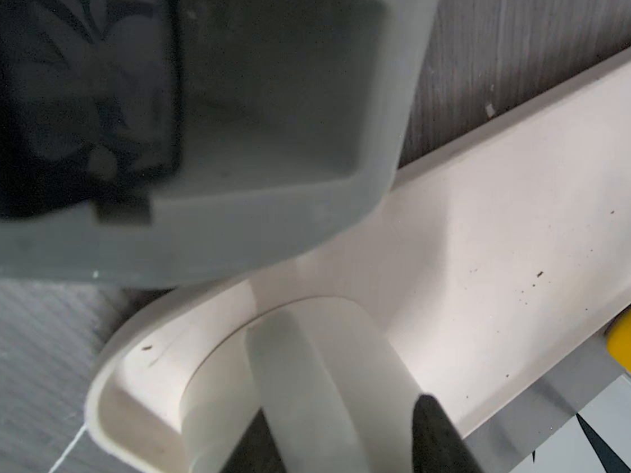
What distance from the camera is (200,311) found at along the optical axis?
120 millimetres

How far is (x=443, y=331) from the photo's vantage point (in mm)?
205

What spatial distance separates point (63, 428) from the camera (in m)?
0.125

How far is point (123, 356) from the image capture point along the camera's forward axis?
0.350 feet

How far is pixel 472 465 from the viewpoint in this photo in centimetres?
7.1

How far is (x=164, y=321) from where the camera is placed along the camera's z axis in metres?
0.107

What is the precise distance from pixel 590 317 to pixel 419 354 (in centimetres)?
23.4

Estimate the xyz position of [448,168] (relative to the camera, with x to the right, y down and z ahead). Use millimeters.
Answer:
(48, -23, 130)

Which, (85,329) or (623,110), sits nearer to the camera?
(85,329)

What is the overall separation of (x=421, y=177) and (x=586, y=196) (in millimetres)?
133

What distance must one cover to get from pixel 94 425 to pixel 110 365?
0.018 m

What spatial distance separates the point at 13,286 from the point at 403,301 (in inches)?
5.28

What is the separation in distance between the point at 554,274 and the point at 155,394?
0.762ft

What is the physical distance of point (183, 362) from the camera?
0.424 feet

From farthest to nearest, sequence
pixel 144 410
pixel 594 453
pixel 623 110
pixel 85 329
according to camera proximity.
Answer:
pixel 594 453 > pixel 623 110 > pixel 144 410 > pixel 85 329

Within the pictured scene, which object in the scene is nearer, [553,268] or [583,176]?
[583,176]

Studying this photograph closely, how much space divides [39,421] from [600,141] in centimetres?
23.7

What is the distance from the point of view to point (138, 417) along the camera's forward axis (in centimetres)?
12.9

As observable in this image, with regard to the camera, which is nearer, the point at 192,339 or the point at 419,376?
the point at 192,339

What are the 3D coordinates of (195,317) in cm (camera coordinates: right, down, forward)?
(-3.6, 2.3, 12.1)

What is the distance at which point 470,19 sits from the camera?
0.103 m

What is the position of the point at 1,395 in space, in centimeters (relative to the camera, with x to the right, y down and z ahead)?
(-8.1, 3.8, 10.8)

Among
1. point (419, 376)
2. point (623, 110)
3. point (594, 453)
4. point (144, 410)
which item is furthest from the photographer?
point (594, 453)
